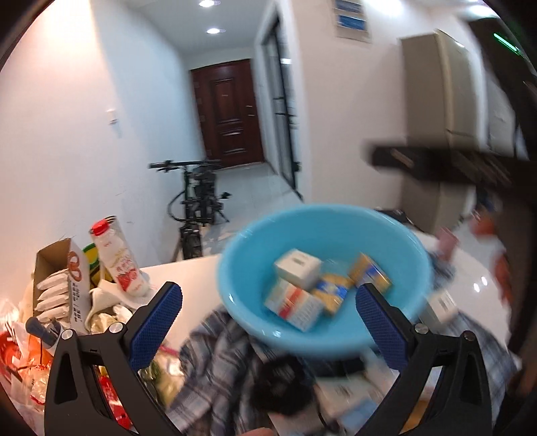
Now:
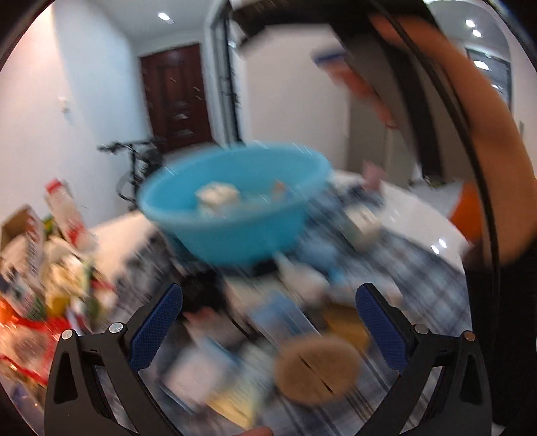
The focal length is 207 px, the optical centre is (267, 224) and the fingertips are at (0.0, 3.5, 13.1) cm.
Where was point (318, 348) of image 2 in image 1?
out of view
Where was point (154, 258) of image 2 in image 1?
[229, 336]
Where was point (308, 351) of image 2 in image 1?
out of view
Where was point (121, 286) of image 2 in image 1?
[191, 364]
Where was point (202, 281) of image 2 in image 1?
[285, 371]
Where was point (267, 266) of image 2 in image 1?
[354, 363]
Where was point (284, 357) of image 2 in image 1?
out of view
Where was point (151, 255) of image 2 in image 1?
[225, 332]
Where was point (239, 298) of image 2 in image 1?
[331, 403]
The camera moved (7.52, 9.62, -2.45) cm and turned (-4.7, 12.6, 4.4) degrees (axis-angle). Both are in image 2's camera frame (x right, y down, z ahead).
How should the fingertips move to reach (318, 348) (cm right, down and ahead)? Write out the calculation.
Match in image 1: out of view, so can't triangulate
Depth ~ 14.6 cm
Right of the camera ~ 4.3 cm
Down from the camera ~ 10.4 cm
From the fingertips = (right, down, depth) - fingertips = (4.3, 10.4, 14.6) - (0.0, 3.5, 13.1) = (4.3, 6.9, 1.5) cm
If I closed now, would that point be between the fingertips? no
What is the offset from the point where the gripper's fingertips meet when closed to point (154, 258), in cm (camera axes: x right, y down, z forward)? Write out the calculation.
Match in image 1: (229, 336)
Lens distortion: too large to triangulate
Depth ~ 28.0 cm
Right of the camera ~ -17.3 cm
Down from the camera ~ 5.2 cm
From the fingertips = (right, down, depth) - fingertips = (-17.3, 5.2, 28.0) - (0.0, 3.5, 13.1) = (-17.3, 1.7, 14.9) cm
If I closed now, would that point be between the fingertips? no
